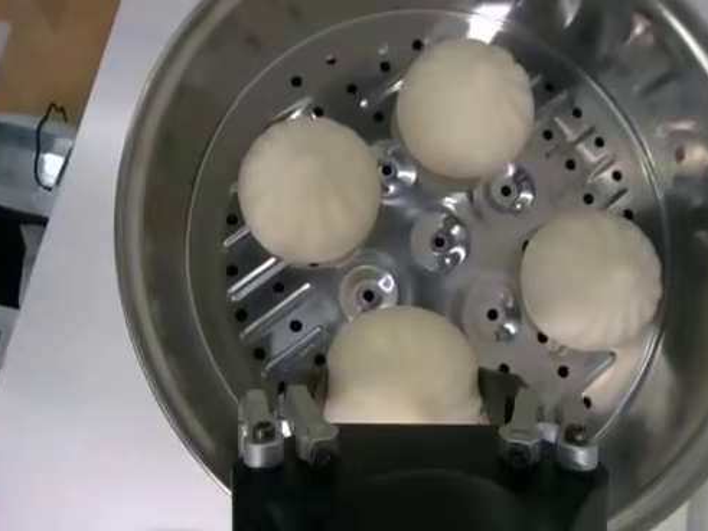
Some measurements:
**please estimate depth for point (x=586, y=208)
Answer in centimetres. Return JSON.**
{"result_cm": 27.5}

**Point (x=198, y=481) or point (x=545, y=87): which one is farther away from the camera? Return JSON.**
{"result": "point (x=198, y=481)"}

**Is point (x=665, y=269) located more distant from the camera compared to point (x=52, y=440)? Return JSON.**
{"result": false}

**Camera-to-point (x=416, y=124) range (centimetres)? Return JSON.**
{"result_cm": 25.4}

**distance camera point (x=229, y=387)
Answer in centimetres. Return JSON.**
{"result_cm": 24.7}

**If you stretched a string from point (x=545, y=87) straight to point (x=665, y=269), how long would it be (centimetres)? Return JSON.**
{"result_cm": 12.9}

**Using depth, how far is point (x=229, y=387) from point (x=416, y=124) (centimetres)? Return JSON.**
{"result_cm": 16.8}

